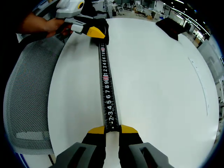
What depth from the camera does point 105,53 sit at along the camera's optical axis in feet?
0.55

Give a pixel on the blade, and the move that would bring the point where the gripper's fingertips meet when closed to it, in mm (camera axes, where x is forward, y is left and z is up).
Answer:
[106, 91], offset (2, 14, 58)

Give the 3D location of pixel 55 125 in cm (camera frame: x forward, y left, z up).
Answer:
(12.6, 14.2, -9.0)

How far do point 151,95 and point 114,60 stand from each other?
0.407ft

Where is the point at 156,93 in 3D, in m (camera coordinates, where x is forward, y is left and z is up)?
(0.143, -0.098, -0.010)

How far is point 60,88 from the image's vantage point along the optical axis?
6.36 inches

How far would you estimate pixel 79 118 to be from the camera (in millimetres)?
133

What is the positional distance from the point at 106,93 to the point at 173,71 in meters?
0.21

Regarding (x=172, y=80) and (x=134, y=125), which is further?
(x=172, y=80)

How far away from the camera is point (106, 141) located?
0.12 m

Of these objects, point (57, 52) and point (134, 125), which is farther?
point (57, 52)

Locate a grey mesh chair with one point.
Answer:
(28, 98)

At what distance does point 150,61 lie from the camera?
0.17 m

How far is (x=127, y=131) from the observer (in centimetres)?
8.5

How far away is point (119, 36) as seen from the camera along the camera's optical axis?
0.23 meters

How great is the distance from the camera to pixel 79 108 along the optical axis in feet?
0.46

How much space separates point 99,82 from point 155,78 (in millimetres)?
129

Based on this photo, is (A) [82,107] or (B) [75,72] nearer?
(A) [82,107]

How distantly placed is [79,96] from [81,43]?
0.21m

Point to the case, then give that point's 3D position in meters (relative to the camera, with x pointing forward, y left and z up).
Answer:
(101,29), at (0.166, 0.032, 0.178)
